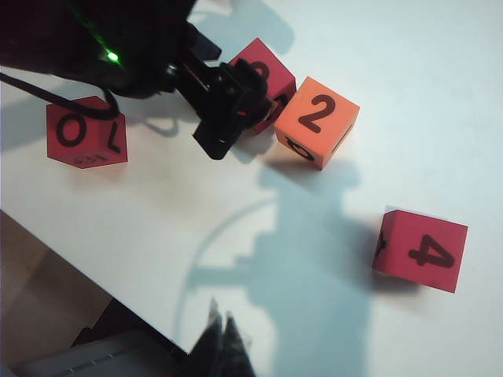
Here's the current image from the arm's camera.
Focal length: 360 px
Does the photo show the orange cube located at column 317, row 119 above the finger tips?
yes

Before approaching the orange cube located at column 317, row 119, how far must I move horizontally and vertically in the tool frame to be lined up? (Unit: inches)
right: 2.1 in, down: 0.9 in

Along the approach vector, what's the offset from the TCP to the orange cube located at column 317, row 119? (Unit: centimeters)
approx. 21.5 cm

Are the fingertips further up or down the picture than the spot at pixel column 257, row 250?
down

